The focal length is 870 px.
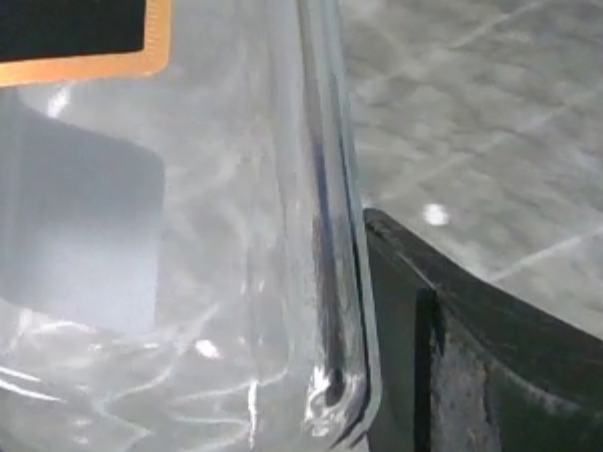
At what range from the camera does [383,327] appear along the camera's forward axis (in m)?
0.131

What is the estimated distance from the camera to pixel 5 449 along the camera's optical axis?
0.110m

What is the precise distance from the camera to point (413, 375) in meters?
0.119

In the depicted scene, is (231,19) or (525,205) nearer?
(231,19)

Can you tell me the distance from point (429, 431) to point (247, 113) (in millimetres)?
50

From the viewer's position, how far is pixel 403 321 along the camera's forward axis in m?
0.122

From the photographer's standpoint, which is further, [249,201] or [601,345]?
[249,201]

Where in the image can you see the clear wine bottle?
(141, 105)

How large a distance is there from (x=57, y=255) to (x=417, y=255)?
48 millimetres

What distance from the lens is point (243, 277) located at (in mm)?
121

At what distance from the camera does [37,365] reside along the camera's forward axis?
0.366ft

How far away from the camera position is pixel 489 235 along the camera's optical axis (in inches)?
11.66

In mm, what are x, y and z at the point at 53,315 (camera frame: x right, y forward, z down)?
(-33, 113, 12)

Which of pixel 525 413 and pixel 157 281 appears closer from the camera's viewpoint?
pixel 525 413

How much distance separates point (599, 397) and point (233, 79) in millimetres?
73

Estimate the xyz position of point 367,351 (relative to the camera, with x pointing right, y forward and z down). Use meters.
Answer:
(0.009, 0.125, 0.017)

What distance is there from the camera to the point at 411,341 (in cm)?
11.7

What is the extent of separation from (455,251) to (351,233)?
0.173 meters
